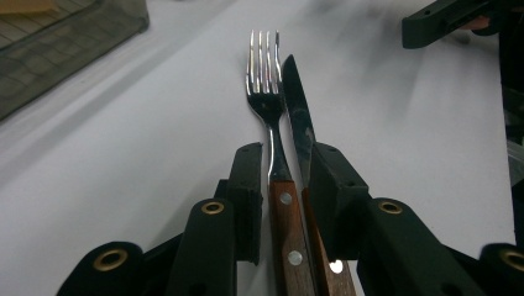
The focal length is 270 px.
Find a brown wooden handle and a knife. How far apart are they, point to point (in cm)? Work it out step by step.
Brown wooden handle: pixel (289, 250), depth ≈ 11.3 cm
Knife: pixel (334, 278), depth ≈ 11.0 cm
Offset in the image plane ≈ 2.0 cm
Depth offset = 11.3 − 11.0 = 0.3 cm
Distance = √(offset in the image plane² + depth offset²) = √(2.0² + 0.3²) = 2.0 cm
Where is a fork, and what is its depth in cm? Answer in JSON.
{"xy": [293, 274], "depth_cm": 10.8}
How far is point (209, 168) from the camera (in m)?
0.14
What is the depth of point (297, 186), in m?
0.14
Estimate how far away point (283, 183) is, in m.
0.13
